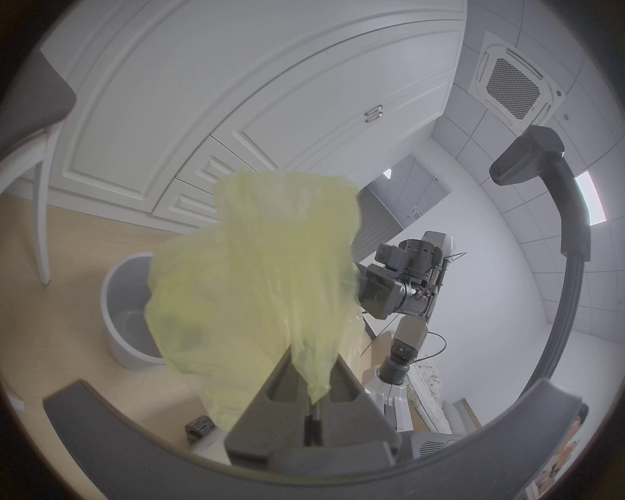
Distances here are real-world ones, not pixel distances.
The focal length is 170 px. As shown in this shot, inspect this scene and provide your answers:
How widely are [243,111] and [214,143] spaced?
0.132 metres

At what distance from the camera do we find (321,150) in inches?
28.45

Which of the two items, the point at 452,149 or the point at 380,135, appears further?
the point at 452,149

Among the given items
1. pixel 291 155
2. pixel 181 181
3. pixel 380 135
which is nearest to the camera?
pixel 181 181

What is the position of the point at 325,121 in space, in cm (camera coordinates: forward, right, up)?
(58.0, 5.4, 52.1)

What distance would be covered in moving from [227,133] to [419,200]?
4.305m

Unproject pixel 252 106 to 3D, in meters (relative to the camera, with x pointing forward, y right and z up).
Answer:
(0.392, -0.179, 0.430)

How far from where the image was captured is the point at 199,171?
0.474 metres

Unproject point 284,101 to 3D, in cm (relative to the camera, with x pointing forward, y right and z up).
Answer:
(42.7, -9.1, 47.8)

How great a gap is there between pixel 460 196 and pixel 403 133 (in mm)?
1716

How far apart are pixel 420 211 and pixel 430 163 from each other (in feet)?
6.656

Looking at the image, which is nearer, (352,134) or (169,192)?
(169,192)

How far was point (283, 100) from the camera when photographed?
16.61 inches

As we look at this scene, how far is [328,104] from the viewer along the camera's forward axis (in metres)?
0.511

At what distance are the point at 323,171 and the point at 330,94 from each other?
0.415m

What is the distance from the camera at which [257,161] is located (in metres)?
0.592

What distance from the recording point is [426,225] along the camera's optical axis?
1957 millimetres

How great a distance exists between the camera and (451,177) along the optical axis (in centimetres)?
188.3

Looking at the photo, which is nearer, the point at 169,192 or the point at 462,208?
the point at 169,192

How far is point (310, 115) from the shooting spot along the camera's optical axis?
523mm

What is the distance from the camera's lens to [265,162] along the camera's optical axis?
61.5 centimetres

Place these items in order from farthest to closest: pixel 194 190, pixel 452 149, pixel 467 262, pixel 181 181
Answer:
1. pixel 452 149
2. pixel 467 262
3. pixel 194 190
4. pixel 181 181

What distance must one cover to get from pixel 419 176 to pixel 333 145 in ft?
10.861
